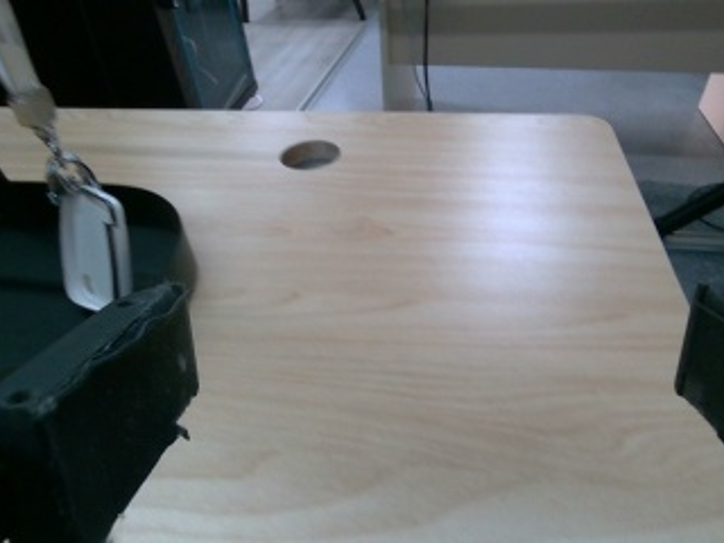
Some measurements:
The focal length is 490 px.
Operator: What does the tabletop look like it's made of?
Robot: It seems to be made of wood or a wood-look laminate.
Operator: which of the spot at (324, 71) and the spot at (449, 335) does the camera see from farther away
Reply in plain English.
Robot: The more distant is the spot at (324, 71).
Operator: How far apart are the spot at (340, 166) and the spot at (455, 467) in real space, point to point? Reply in plain English.
Robot: I get 258 mm.
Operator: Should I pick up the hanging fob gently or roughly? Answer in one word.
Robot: Gently
Operator: How far from the spot at (449, 335) is the tag at (93, 240)? Reply in plain English.
Robot: Estimated: 190 mm.
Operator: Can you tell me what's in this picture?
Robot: A light wood-grain table with a round hole near its back edge is seen between two dark gripper fingers, with a pale fob hanging over a black tray on the left.
Operator: Quick one: the spot at (537, 501) or the tag at (93, 240), which is farther out from the camera? Reply in plain English.
Robot: It would be the tag at (93, 240).
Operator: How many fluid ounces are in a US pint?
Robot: There are 16 US fluid ounces in a US pint.
